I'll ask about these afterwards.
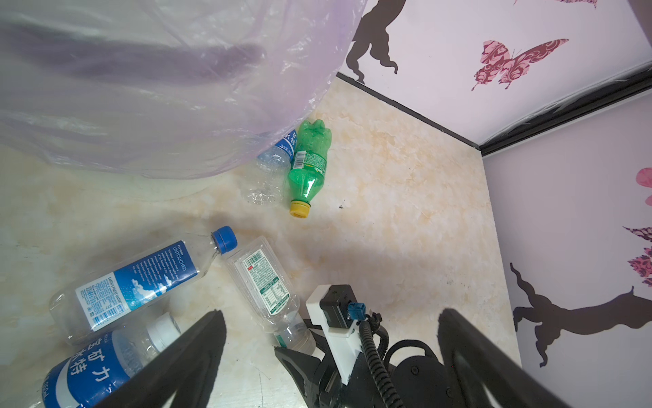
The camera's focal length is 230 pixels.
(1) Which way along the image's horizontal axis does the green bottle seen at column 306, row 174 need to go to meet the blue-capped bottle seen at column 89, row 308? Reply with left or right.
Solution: left
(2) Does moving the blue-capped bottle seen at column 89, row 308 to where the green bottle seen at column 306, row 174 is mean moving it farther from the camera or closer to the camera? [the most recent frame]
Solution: farther
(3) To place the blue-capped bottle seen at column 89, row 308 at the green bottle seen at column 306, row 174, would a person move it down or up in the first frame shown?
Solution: up
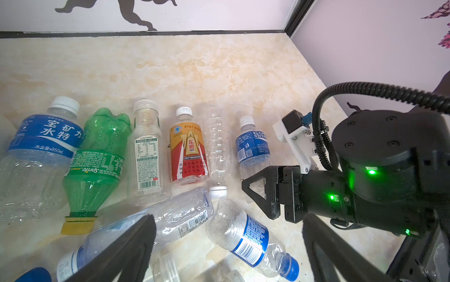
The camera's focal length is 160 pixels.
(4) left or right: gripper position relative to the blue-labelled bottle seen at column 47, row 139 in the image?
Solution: right
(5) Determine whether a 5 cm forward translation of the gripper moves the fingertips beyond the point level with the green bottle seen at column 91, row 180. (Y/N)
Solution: N
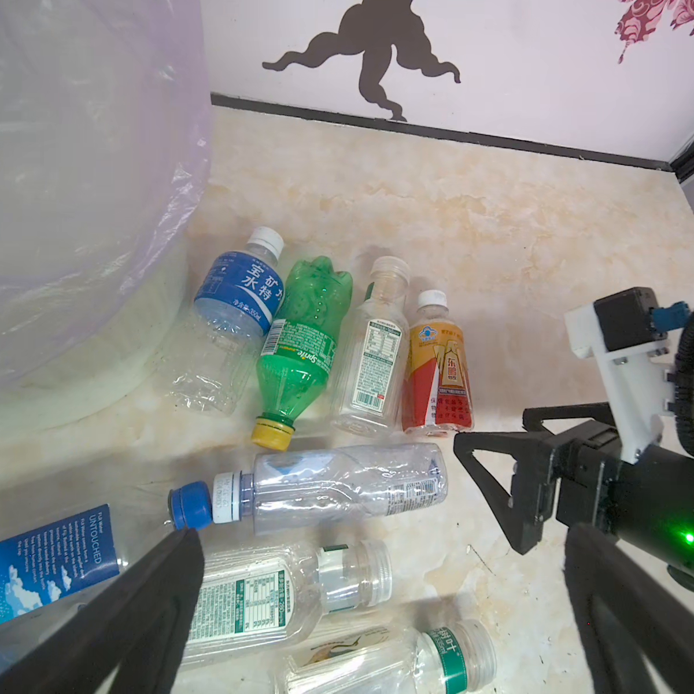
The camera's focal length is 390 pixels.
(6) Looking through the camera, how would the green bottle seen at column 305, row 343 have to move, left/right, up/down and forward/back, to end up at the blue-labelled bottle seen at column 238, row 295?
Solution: left: 5.3 cm, up: 3.6 cm and back: 0.5 cm
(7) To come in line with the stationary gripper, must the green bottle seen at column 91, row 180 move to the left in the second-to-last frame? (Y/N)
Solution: N
